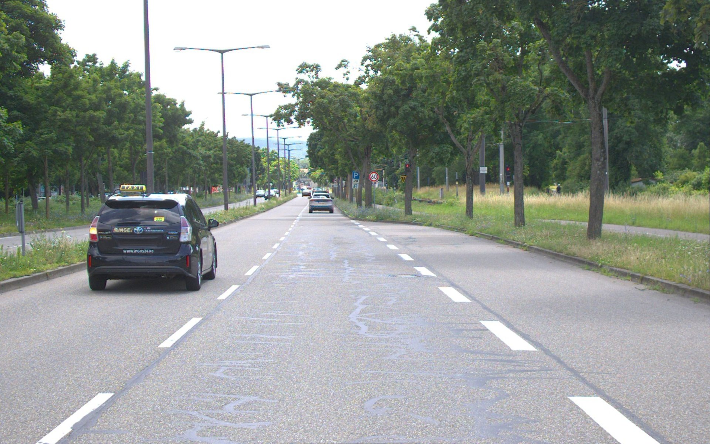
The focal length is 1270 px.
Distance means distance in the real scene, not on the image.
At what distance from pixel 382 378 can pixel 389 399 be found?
117 cm

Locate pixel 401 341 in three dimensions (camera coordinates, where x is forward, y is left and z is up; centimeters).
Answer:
(1347, -52, -131)

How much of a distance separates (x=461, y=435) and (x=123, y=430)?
7.27ft

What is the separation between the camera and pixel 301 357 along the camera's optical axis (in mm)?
12098

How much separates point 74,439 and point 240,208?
63.1m

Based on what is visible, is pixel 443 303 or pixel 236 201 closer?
pixel 443 303

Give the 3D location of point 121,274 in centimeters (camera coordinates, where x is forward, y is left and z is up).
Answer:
(1879, 342, -84)

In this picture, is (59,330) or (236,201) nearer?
(59,330)

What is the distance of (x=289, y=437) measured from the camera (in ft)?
26.5

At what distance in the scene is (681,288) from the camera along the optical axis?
67.9 feet

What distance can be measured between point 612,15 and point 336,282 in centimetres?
1250

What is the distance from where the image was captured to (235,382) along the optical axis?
34.4ft

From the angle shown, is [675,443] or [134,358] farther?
[134,358]

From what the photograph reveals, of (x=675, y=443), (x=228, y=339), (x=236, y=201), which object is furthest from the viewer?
(x=236, y=201)

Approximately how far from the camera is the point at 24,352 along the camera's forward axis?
40.2ft

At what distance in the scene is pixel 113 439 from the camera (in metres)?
8.00

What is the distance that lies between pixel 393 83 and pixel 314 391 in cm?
5720

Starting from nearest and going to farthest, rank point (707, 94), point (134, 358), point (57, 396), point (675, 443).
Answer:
1. point (675, 443)
2. point (57, 396)
3. point (134, 358)
4. point (707, 94)

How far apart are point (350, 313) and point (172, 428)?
8289 mm

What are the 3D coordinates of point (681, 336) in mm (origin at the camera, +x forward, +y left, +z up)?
(14176, -3683, -1323)

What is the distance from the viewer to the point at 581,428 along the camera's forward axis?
8.56 m

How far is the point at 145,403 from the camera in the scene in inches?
369

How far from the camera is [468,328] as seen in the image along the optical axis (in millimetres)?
14794
